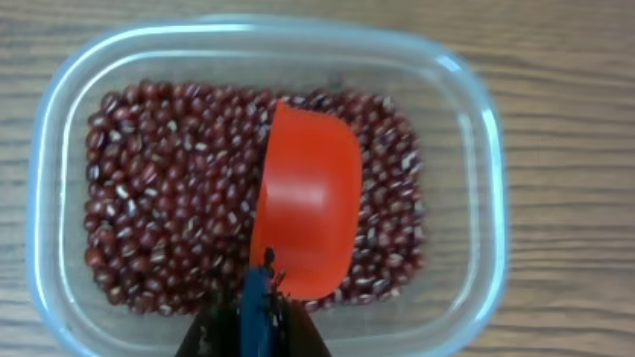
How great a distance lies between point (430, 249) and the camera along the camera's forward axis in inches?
9.65

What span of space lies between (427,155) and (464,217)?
3.5cm

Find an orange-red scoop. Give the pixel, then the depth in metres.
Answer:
(306, 214), 0.145 metres

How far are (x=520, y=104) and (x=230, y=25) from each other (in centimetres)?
17.6

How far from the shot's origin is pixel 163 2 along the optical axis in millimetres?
225

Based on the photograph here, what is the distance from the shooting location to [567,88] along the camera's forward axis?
0.913 feet

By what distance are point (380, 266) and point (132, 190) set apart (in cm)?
10.3

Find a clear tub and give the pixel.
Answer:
(76, 105)

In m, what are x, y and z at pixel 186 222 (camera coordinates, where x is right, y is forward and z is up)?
(-0.048, 0.177, -0.016)

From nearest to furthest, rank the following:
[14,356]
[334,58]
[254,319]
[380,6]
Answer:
1. [254,319]
2. [334,58]
3. [14,356]
4. [380,6]

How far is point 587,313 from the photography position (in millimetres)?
271

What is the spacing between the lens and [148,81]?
171 millimetres

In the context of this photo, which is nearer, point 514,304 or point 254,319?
point 254,319

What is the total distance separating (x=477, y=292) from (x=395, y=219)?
46 millimetres

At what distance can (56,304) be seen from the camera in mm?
140

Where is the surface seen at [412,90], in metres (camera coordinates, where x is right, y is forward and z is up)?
(0.045, 0.241, 0.043)

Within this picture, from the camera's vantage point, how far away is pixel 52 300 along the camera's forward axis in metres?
0.140

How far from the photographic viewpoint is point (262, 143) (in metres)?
0.191

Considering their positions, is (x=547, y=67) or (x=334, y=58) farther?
(x=547, y=67)
